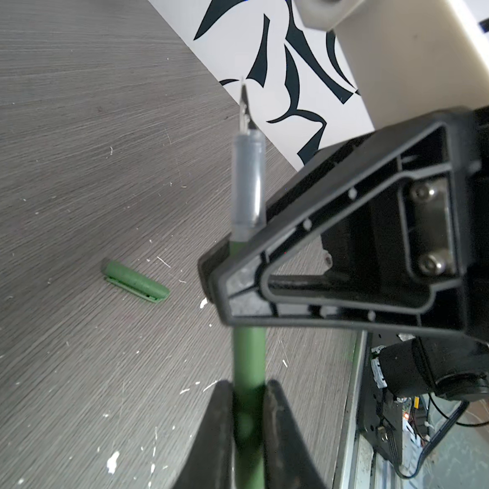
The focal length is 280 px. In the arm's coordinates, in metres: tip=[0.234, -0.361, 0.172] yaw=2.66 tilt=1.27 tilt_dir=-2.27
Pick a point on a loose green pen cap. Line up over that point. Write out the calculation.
Loose green pen cap: at (134, 285)
Going straight down, the gripper lands at: (114, 452)
Error right in the image ≈ -0.019 m (measured in the arm's xy plane; from this camera angle, the point appears right of the landing spot)
Error up in the image ≈ 0.114 m
Image right, in the arm's axes = (cos(yaw), sin(yaw)) = (cos(2.66), sin(2.66)) = (-0.886, 0.463)
Image up, in the arm's axes = (-sin(yaw), cos(yaw)) = (-0.463, -0.886)
Move = error right * image right + error up * image up = -0.019 * (-0.886, 0.463) + 0.114 * (-0.463, -0.886) = (-0.036, -0.110) m
Target = tip + move = (0.234, -0.361) + (-0.036, -0.110) = (0.198, -0.471) m
Length of the move = sqrt((-0.036)^2 + (-0.110)^2) = 0.116 m
Lined up before moving (within 0.02 m)? 0.116 >= 0.02, so no
